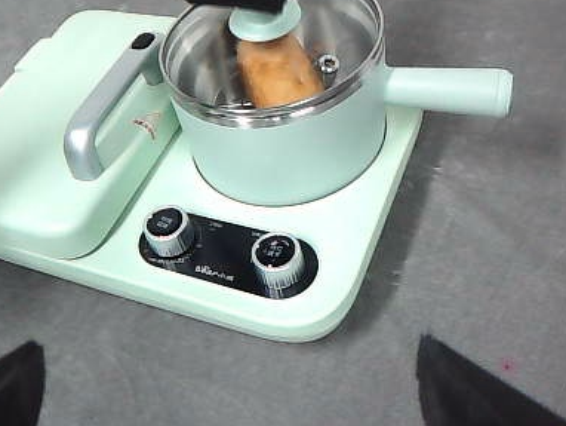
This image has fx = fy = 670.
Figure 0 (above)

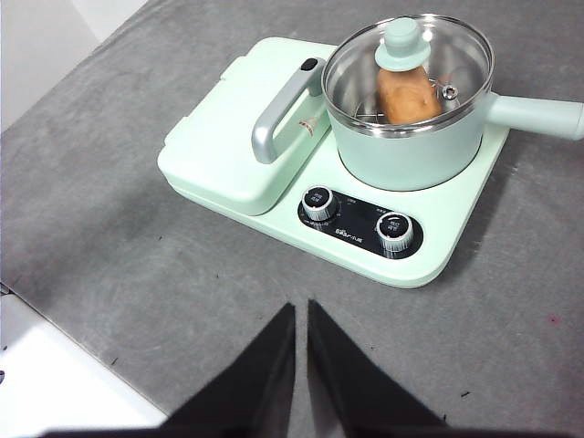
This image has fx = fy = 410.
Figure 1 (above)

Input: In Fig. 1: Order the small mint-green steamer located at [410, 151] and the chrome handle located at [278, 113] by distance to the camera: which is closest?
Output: The small mint-green steamer.
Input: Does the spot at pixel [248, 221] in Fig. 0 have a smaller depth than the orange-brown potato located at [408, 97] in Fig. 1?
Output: No.
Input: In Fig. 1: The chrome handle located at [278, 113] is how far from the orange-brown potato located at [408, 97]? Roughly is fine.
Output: 131 mm.
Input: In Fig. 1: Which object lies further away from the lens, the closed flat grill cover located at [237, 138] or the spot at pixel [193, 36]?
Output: The spot at pixel [193, 36].
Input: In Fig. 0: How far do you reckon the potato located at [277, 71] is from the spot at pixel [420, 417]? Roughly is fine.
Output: 240 mm.
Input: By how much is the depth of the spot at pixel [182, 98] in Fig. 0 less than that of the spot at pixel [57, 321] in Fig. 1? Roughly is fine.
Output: 74 mm.
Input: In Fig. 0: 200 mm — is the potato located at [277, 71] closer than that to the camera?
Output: No.
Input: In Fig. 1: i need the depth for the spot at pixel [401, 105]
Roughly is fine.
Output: 383 mm.
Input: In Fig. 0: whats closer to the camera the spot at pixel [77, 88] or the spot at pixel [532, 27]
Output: The spot at pixel [77, 88].
